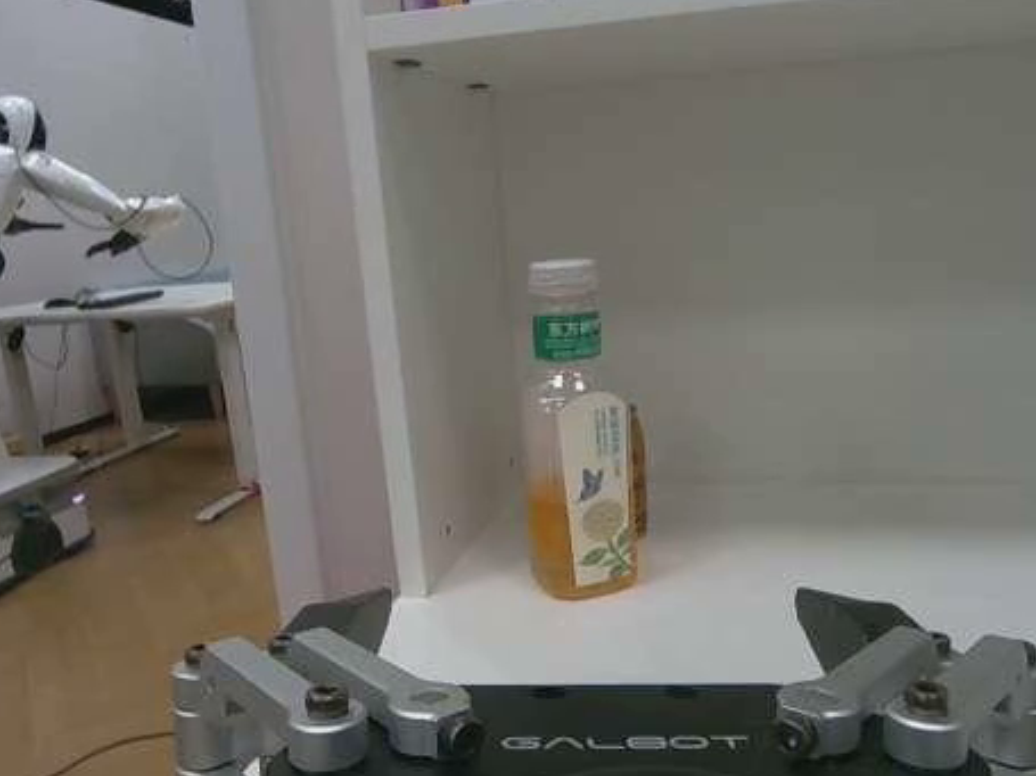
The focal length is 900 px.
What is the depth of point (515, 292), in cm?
74.9
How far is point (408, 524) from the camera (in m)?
0.555
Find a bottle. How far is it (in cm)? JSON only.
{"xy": [574, 424], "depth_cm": 52.4}
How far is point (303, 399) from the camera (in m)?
0.829
